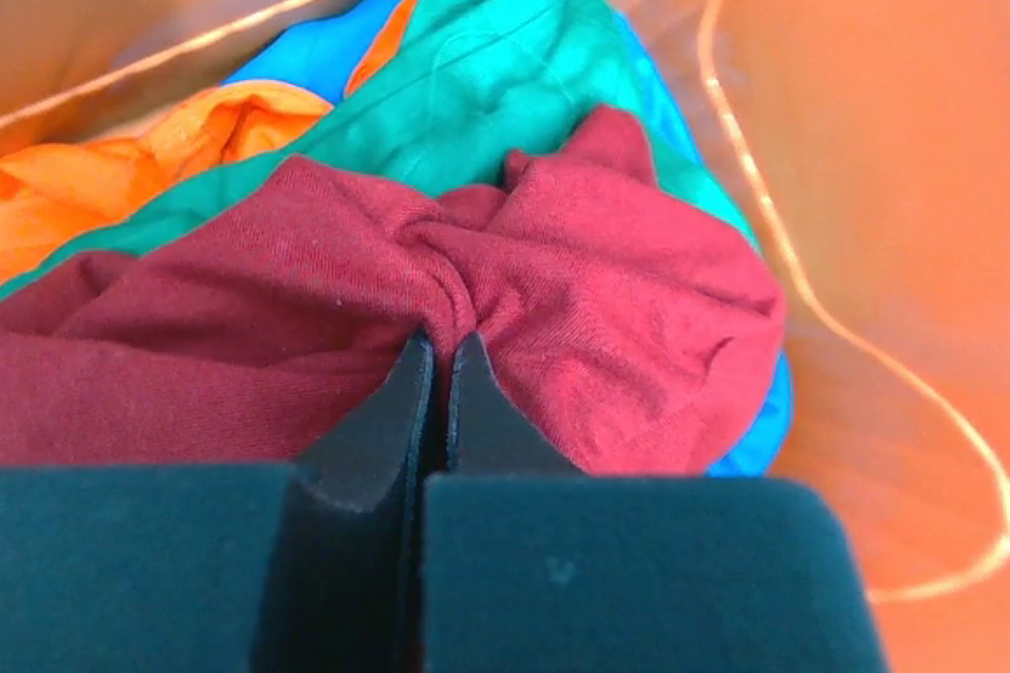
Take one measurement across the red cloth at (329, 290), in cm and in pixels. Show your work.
Actual size ~ 17.8 cm
Edges: (21, 290), (778, 290)
Apparent size = 778 - 21 = 757 px
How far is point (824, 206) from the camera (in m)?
0.23
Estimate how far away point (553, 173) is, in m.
0.15
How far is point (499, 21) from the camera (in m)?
0.18
